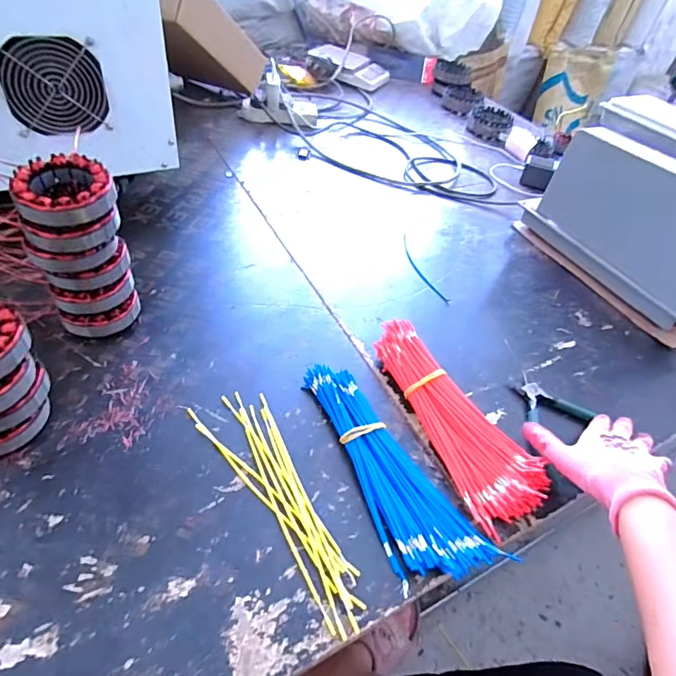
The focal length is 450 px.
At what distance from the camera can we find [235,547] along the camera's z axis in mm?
394

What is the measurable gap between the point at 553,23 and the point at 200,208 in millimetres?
1818

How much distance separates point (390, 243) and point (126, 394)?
474mm

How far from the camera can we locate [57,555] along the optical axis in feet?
1.222

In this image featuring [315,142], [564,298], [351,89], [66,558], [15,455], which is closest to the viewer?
[66,558]

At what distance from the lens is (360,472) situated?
0.449 metres

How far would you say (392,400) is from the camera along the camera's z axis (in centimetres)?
52.6

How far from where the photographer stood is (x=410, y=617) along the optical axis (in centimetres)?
69.5

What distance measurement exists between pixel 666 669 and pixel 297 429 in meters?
0.342

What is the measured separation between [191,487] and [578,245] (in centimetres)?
70.1

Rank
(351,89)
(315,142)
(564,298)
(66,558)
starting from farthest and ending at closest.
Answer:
(351,89) → (315,142) → (564,298) → (66,558)

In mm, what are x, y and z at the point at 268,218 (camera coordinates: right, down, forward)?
(-115, -198, 744)

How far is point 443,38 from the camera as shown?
1422 millimetres

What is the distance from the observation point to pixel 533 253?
0.797 m

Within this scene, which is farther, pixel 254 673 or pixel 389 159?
pixel 389 159

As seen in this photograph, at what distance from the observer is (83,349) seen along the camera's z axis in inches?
20.75

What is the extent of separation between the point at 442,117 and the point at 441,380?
96.9cm

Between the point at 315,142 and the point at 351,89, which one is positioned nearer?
the point at 315,142

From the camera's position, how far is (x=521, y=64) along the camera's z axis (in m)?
1.759

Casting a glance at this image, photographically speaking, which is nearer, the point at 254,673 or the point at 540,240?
the point at 254,673

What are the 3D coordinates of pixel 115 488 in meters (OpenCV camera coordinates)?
(-0.208, 0.140, 0.418)

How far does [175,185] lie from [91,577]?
2.069 feet

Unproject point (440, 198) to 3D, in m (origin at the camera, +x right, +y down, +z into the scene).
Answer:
(0.204, -0.278, 0.895)
